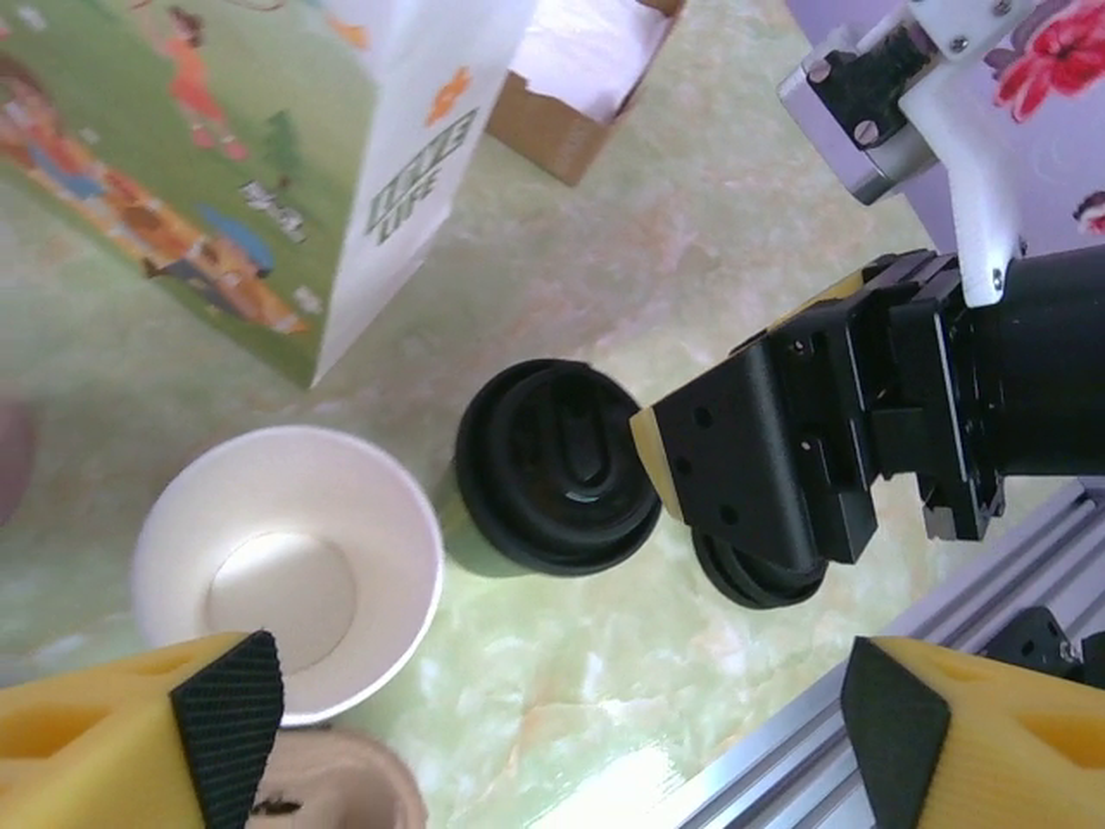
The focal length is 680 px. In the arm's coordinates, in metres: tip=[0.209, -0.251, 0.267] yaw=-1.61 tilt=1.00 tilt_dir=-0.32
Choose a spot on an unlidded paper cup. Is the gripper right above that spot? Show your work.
Unlidded paper cup: pixel (285, 570)
Going straight down, the gripper lands at: (392, 675)
Offset right in the image ≈ -0.033 m
Offset up in the image ≈ 0.047 m
Image right, in the arm's axes = (cos(yaw), sin(yaw)) = (cos(-1.61), sin(-1.61)) = (-0.039, -0.999)
Image up, in the arm's axes = (-sin(yaw), cos(yaw)) = (0.999, -0.039)
Move = offset right × image right + offset up × image up = -0.033 × (-0.039, -0.999) + 0.047 × (0.999, -0.039) = (0.048, 0.031) m
New position = tip + move = (0.209, -0.251) + (0.048, 0.031) = (0.257, -0.220) m
Length of the move = √(0.048² + 0.031²) = 0.057 m
Lined up (within 0.02 m)? 0.057 ≥ 0.02, so no
